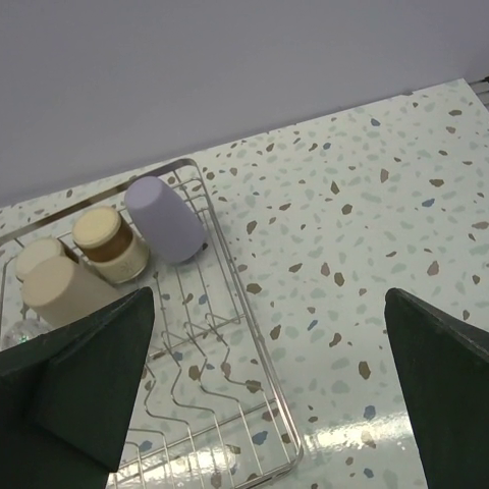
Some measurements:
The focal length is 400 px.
**Question:** If this photo were flipped vertically, which side would the beige tumbler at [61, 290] be on, right or left?
**Answer:** Left.

**Question:** For someone standing behind the camera and looking the same way, is the beige tumbler to their left or right?
**Answer:** Left.

